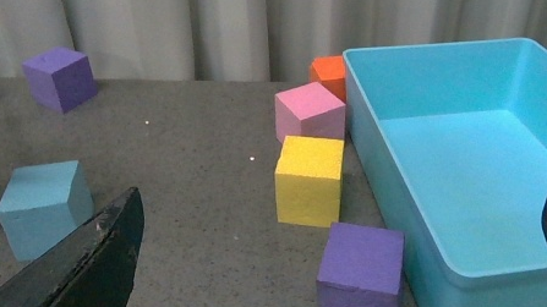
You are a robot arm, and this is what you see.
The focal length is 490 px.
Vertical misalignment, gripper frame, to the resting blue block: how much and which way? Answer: Down: 21.9 cm
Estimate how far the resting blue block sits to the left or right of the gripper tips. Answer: Left: 21.6 cm
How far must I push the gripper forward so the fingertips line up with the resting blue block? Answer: 22.5 cm
